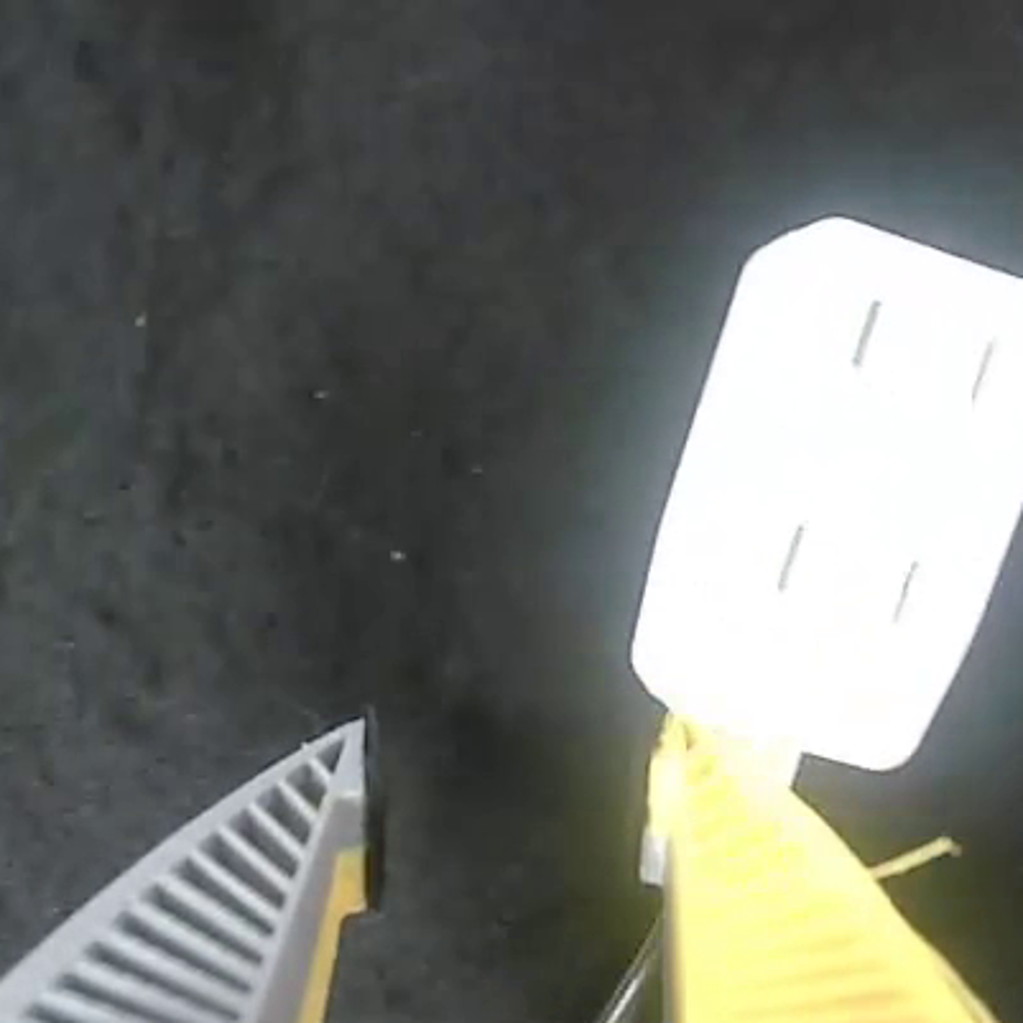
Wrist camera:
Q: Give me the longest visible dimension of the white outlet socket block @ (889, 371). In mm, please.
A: 51 mm
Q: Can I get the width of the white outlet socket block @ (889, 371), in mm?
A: 33 mm
